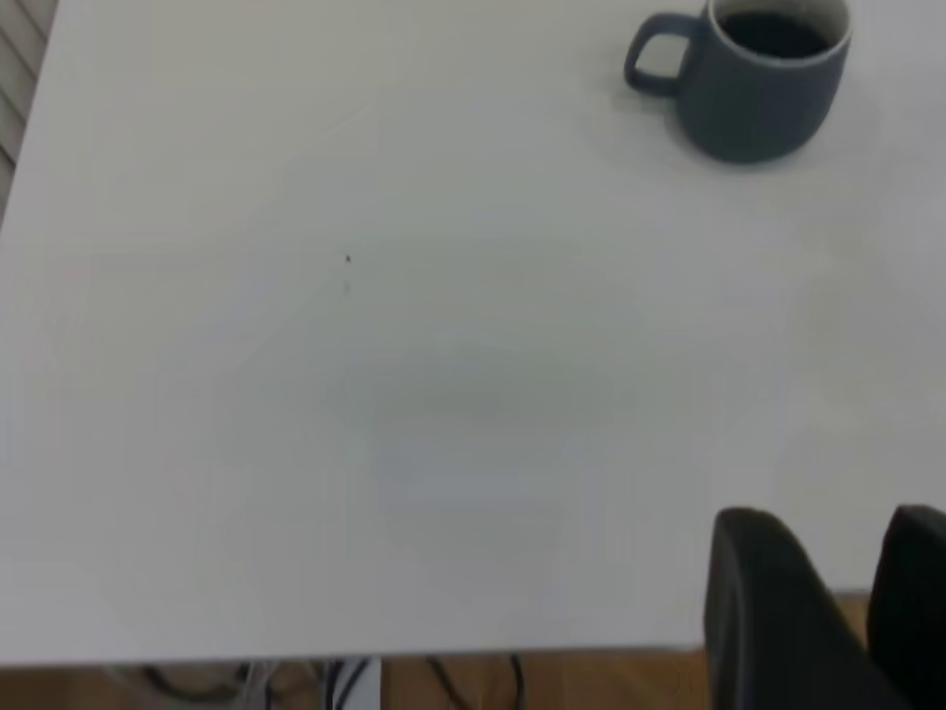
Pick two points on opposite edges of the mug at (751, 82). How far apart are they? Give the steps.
Actual size ≈ 12.7 cm
Edges: (627, 82), (838, 82)
Size in the image = 838 − 627 = 211 px
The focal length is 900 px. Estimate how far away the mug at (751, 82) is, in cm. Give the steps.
Depth = focal length × actual size / size in the image = 900 × 12.7 / 211 = 54.2 cm
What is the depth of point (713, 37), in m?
0.516
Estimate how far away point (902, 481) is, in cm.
49.2
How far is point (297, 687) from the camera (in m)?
1.235
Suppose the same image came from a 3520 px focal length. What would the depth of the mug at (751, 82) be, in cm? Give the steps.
Depth = focal length × actual size / size in the image = 3520 × 12.7 / 211 = 211.9 cm
